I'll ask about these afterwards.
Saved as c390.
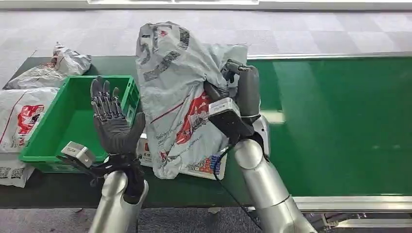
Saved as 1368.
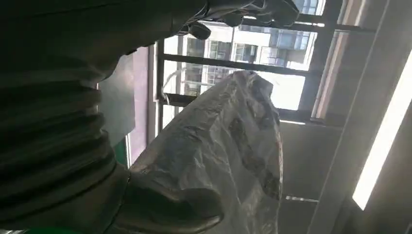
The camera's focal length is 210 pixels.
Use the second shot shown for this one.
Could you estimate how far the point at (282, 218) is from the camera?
11 feet
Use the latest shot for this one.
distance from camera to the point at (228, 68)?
9 feet
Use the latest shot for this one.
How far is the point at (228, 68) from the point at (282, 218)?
8 feet
